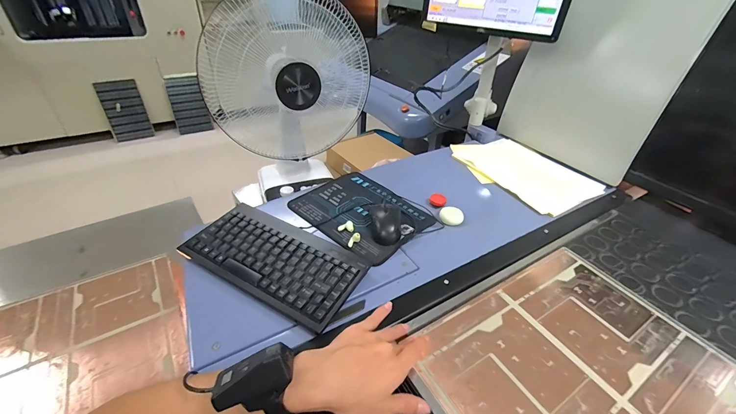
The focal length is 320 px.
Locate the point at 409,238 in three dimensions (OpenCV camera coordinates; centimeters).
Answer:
(7.8, 6.0, 60.1)

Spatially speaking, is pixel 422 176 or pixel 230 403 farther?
pixel 422 176

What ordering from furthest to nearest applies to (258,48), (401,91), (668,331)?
1. (401,91)
2. (258,48)
3. (668,331)

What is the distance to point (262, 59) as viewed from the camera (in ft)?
3.08

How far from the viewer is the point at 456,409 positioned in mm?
375

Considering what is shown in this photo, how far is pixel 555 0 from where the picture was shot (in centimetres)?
73.1

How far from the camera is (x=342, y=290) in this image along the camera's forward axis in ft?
1.55

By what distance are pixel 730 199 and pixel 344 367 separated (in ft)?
5.59

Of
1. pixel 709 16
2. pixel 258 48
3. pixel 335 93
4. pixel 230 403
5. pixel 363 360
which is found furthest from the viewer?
pixel 335 93

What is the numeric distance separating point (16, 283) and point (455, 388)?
1.17 metres

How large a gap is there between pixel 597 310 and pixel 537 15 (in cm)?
68.1

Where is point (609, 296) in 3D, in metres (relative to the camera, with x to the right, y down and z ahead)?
(0.395, 0.147, 0.521)

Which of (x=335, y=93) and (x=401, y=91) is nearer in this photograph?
(x=335, y=93)

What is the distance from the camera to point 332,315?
44.7cm

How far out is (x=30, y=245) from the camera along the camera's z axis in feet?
2.91

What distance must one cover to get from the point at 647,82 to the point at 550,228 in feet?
1.41

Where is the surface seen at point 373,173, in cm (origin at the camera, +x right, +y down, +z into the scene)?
(1.3, -8.2, 78.7)

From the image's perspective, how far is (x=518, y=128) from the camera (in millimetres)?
974

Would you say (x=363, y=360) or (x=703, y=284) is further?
(x=703, y=284)

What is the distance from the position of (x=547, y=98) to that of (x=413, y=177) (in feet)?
1.53

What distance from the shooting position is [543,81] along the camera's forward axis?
0.90 meters

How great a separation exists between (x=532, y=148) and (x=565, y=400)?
0.74m

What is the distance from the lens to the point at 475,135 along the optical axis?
38.85 inches
